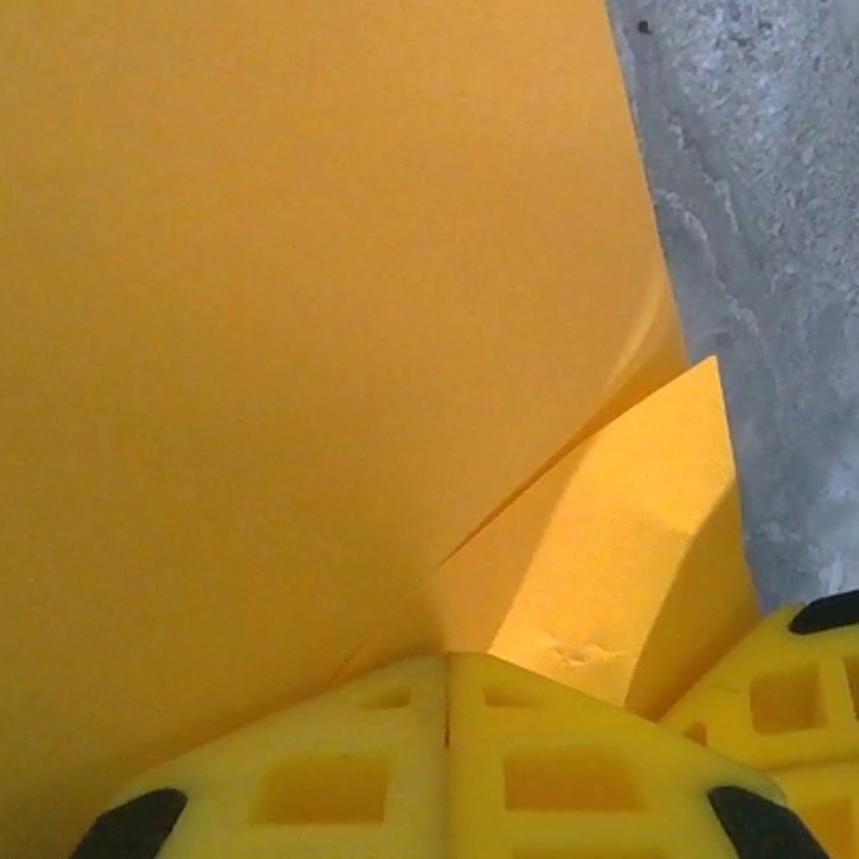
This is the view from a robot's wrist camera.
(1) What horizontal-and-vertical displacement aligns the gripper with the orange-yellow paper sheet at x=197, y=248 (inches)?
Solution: 0.8 inches to the left, then 2.1 inches up.
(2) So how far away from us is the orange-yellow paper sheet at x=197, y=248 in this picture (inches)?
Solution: About 2.5 inches.
